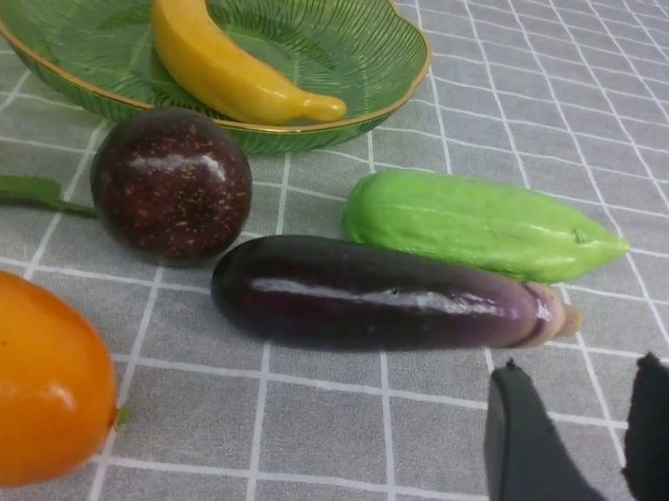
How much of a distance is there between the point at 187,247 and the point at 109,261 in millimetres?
40

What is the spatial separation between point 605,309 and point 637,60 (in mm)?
337

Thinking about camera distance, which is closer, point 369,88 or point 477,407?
point 477,407

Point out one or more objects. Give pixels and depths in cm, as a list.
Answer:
- eggplant (377,291): 24.2 cm

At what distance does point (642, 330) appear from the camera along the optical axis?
0.31m

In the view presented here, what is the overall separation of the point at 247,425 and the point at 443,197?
0.419ft

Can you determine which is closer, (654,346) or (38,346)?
(38,346)

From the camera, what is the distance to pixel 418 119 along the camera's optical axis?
409 millimetres

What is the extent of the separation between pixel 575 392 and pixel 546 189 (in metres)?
0.15

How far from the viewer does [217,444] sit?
0.715 feet

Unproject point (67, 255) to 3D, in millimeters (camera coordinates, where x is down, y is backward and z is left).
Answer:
(2, -266, 112)

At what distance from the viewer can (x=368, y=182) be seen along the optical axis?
0.28m

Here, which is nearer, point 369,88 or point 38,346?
point 38,346

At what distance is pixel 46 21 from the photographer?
372 mm

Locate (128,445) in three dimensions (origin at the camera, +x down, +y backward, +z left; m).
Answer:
(0.065, -0.211, 0.069)

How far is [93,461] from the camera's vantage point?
0.20 m

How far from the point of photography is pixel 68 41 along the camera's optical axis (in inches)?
14.85

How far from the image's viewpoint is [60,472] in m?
0.17
